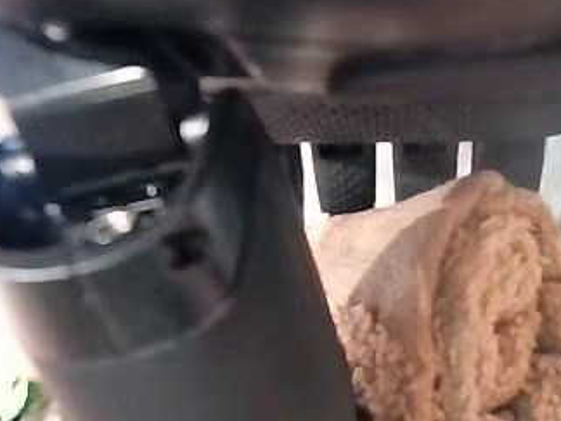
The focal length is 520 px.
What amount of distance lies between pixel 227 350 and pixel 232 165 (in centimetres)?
2.1

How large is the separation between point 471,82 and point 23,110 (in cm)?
4.6

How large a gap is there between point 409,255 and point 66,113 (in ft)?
0.175

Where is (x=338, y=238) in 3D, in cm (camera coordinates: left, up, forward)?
(-1.2, -0.6, 11.3)

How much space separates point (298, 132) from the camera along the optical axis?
0.269 ft

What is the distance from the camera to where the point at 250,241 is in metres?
0.062

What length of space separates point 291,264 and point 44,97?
31 millimetres

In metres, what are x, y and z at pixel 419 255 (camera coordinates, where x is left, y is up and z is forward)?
(-0.023, -0.007, 0.085)

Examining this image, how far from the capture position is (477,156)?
0.333 ft

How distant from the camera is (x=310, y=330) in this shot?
7.0 cm

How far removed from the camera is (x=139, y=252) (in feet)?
0.180

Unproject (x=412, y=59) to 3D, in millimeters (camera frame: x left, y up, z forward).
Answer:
(-14, 16, 56)

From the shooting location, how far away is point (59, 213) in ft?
0.207

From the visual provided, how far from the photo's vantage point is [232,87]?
0.066 metres

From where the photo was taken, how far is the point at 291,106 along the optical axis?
74 millimetres

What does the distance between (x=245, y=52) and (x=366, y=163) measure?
0.062 metres

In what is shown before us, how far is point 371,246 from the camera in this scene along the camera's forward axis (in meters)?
0.098

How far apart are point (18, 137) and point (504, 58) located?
0.166 feet
